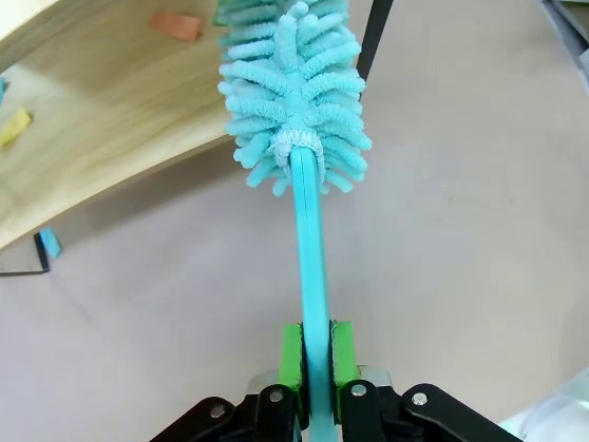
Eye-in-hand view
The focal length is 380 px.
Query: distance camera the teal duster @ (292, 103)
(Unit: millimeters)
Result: ~138 mm
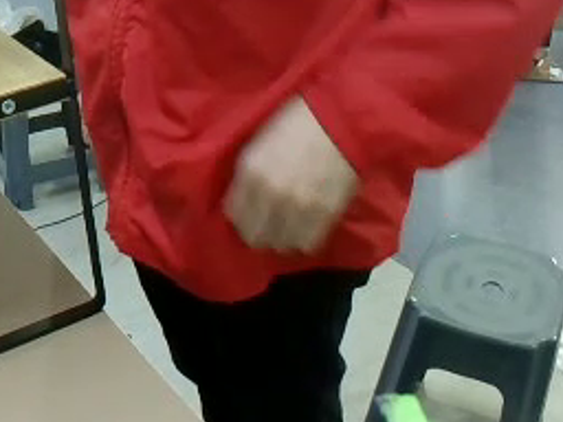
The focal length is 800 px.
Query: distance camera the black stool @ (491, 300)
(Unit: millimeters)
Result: ~1242 mm
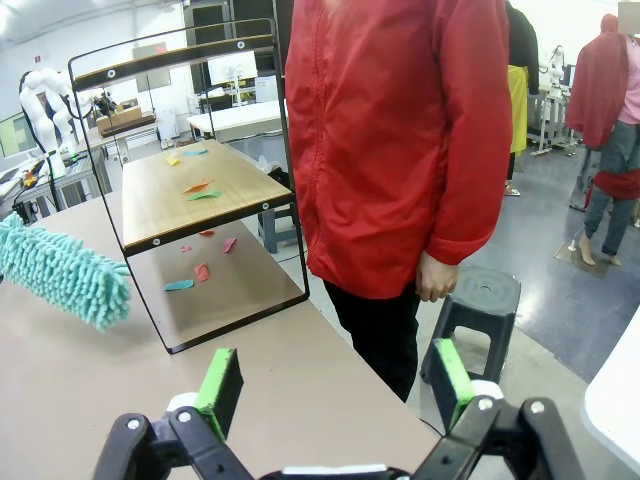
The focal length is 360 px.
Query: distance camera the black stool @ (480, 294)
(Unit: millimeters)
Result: ~1157 mm
